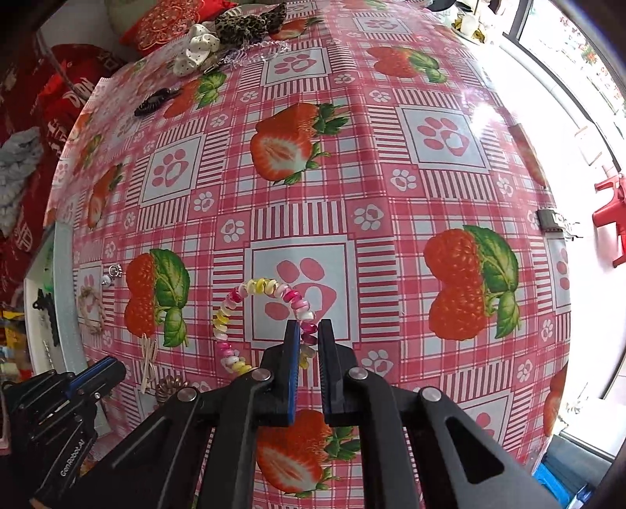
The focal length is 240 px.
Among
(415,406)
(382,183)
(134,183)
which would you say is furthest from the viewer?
(134,183)

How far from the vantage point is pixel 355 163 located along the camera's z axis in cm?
16.3

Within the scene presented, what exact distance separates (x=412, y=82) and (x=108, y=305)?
38.3 centimetres

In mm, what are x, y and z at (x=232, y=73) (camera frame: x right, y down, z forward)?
(-90, -234, 210)

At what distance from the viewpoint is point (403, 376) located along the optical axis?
0.134 m

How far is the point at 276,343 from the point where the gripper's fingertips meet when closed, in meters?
0.033

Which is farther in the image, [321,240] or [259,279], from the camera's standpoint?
[321,240]

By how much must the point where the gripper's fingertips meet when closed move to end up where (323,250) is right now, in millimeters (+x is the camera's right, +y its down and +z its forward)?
(10, -48, 27)

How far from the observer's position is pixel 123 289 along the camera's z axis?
0.596ft

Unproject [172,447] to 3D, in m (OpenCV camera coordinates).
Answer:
(-0.034, 0.046, 0.041)

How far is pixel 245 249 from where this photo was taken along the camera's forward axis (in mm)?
166

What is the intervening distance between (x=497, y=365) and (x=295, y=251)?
0.556ft

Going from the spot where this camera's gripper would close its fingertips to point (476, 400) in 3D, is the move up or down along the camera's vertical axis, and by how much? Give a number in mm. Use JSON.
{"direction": "down", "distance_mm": 59}

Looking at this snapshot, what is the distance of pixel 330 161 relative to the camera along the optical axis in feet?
0.547

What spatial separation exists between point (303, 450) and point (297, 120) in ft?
0.847

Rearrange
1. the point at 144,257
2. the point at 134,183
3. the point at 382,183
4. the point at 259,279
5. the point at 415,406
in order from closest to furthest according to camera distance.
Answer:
the point at 415,406 → the point at 259,279 → the point at 382,183 → the point at 144,257 → the point at 134,183

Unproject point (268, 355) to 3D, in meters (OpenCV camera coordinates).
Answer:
(-0.015, 0.035, 0.091)

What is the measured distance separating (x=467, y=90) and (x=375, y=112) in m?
0.128

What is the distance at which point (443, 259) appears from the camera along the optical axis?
0.465ft

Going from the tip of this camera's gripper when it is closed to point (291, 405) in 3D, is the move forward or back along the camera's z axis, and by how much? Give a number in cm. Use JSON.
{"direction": "back", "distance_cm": 6.3}

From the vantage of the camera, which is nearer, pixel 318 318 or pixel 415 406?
pixel 415 406

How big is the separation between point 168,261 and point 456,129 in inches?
10.72

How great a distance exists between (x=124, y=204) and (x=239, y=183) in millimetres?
147

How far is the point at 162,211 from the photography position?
0.186m

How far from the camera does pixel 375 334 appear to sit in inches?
5.58

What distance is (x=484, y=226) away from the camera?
0.459 feet

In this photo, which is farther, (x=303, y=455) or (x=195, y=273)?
(x=195, y=273)
